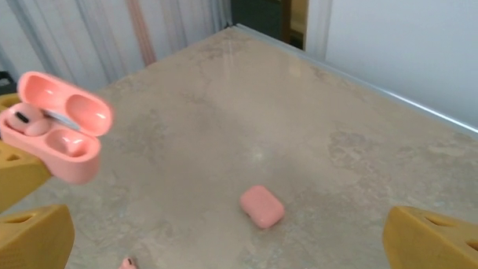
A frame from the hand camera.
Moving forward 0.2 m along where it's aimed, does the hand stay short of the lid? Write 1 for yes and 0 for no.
0
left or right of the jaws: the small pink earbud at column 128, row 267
left
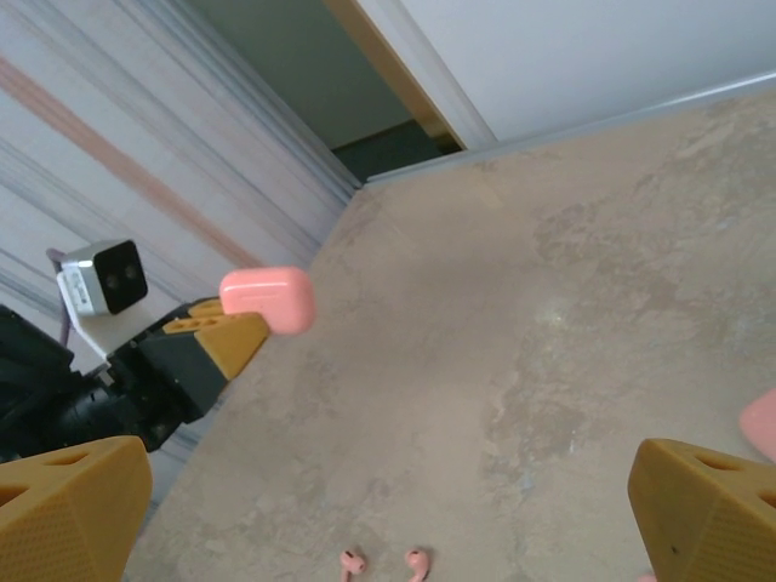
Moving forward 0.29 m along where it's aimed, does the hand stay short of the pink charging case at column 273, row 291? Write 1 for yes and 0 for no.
0
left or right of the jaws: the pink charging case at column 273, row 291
left
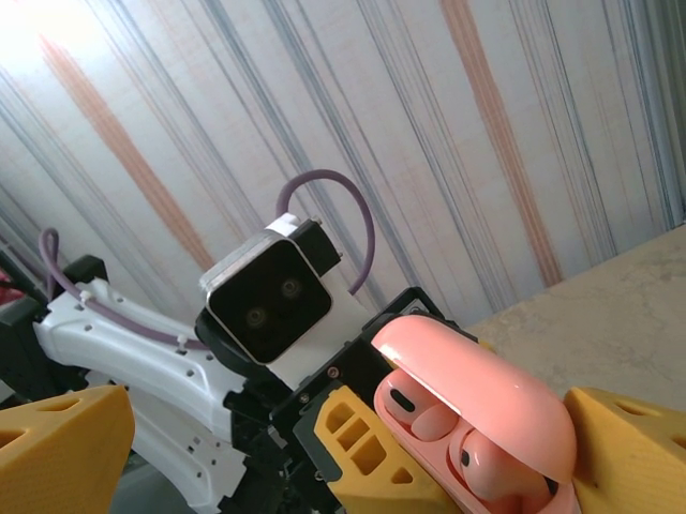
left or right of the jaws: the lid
right
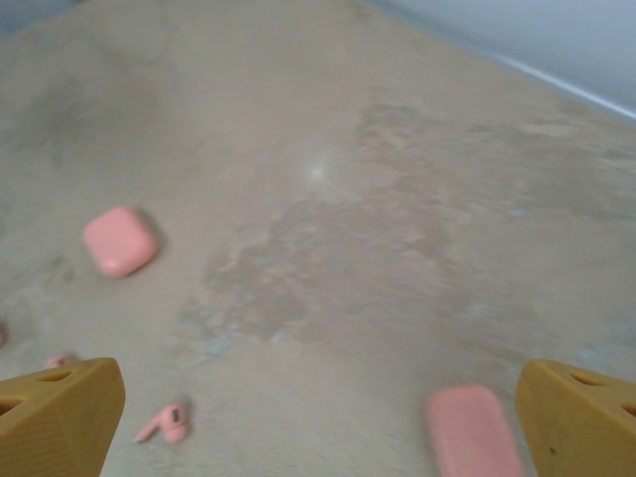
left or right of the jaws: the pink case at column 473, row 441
right
